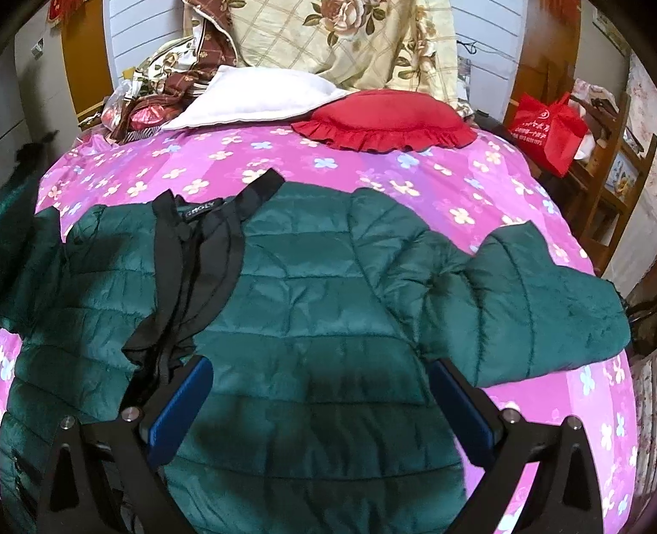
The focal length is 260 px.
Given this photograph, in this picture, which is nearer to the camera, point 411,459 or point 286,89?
point 411,459

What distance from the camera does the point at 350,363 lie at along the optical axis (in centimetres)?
16.7

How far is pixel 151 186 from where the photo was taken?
0.36m

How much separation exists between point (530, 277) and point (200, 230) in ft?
1.00

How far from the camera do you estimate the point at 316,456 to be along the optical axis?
0.12 meters

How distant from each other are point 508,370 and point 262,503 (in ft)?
0.58

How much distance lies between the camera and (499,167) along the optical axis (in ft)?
1.44

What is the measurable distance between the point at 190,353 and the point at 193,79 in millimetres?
855

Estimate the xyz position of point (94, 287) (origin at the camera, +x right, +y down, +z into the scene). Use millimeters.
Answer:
(-243, 17, 190)

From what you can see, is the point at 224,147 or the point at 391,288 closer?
the point at 391,288

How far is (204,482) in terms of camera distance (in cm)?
10.3

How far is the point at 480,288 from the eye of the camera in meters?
0.17

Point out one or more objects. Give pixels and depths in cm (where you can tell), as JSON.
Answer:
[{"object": "red frilled cushion", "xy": [386, 120], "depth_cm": 43.9}, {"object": "dark green quilted jacket", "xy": [314, 299], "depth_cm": 20.3}, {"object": "white pillow", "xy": [263, 99], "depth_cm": 49.1}, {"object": "flowered quilt", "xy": [352, 39]}, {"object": "pink flowered sheet", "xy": [416, 163], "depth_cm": 41.1}, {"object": "red bag", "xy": [548, 129]}]

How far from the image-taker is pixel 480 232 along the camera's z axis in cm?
31.2

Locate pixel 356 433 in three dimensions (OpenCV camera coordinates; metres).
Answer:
(0.018, 0.101, 0.136)

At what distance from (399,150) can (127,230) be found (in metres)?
0.45

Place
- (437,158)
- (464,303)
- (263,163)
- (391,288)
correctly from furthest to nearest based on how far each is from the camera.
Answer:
1. (437,158)
2. (263,163)
3. (391,288)
4. (464,303)

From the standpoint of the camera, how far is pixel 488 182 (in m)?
0.41
